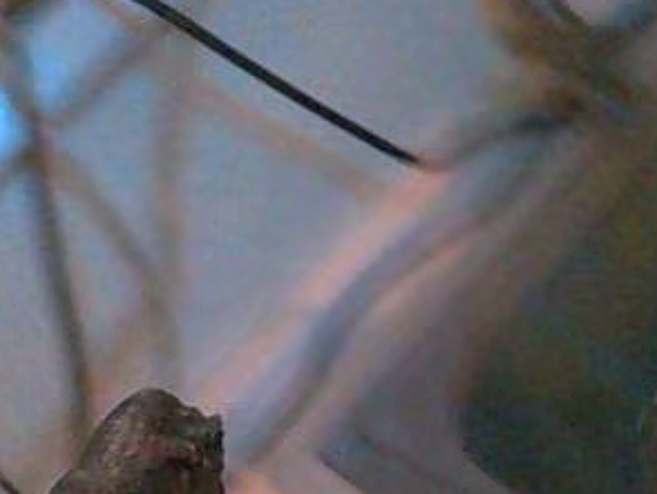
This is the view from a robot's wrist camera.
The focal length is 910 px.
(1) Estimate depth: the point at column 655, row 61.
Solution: 54 cm
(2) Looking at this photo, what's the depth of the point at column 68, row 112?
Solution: 46 cm
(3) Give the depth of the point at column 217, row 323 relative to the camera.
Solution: 50 cm
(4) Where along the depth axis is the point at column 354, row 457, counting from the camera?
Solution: 42 cm
